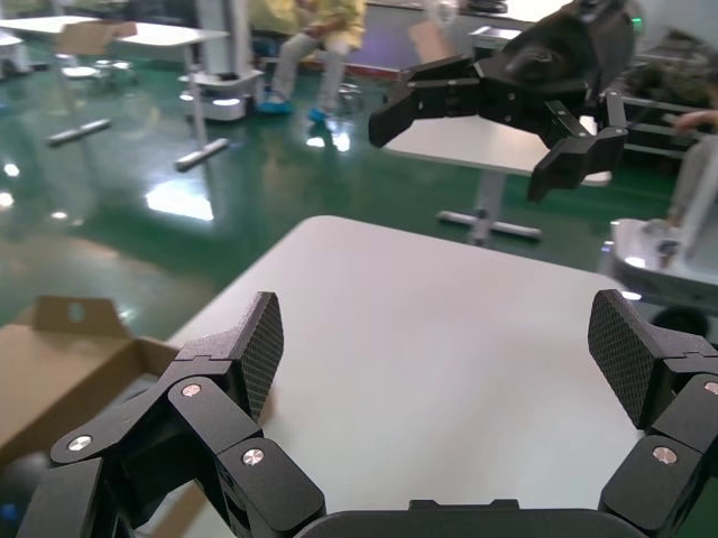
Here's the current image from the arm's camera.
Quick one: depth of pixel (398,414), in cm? Somewhere near 55.9 cm.
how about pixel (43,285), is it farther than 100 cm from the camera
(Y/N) Y.
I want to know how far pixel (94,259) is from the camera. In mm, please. The depth is 2346 mm.
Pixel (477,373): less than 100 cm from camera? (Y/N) Y.
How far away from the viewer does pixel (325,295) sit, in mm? Looks like 764 mm.
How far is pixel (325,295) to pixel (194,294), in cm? I get 148.4 cm.
